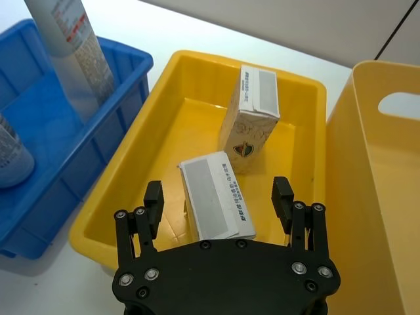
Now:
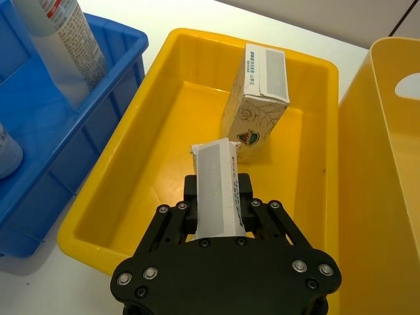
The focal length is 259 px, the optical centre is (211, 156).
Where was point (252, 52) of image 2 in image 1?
[247, 73]
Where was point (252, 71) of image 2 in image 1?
[247, 89]
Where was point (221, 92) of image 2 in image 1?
[219, 108]
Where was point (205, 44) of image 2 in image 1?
[205, 65]
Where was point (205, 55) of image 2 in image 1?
[205, 74]
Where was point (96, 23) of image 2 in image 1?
[107, 45]
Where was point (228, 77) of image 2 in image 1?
[225, 94]
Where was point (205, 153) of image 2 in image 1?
moved
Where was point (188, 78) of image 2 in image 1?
[188, 95]
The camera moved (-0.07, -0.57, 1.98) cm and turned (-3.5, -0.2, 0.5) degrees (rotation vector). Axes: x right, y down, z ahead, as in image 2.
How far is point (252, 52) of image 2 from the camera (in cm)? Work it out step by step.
Same point in image 1: (247, 73)
Lens distortion: small
Corrected for the turn = (247, 73) rotated by (3.5, 0.2, -0.5) degrees = (248, 55)
Disparity in x = 248 - 252 = -4 px, too small to triangulate
Estimated depth ≈ 20.6 cm
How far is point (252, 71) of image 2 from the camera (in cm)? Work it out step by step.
Same point in image 1: (247, 89)
Lens distortion: small
Corrected for the turn = (247, 89) rotated by (3.5, 0.2, -0.5) degrees = (248, 71)
Disparity in x = 248 - 252 = -4 px, too small to triangulate
Estimated depth ≈ 19.5 cm
